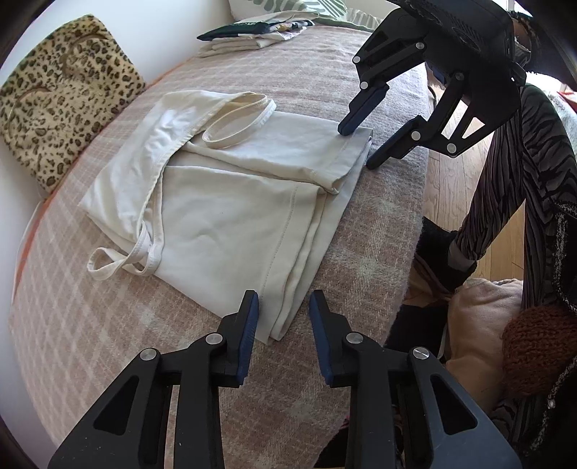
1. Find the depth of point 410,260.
12.7 centimetres
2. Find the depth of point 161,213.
16.7 centimetres
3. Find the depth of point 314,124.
18.9 centimetres
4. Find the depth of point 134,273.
14.4 centimetres
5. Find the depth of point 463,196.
54.3 centimetres
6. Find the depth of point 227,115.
20.0 centimetres
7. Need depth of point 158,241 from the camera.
15.4 centimetres
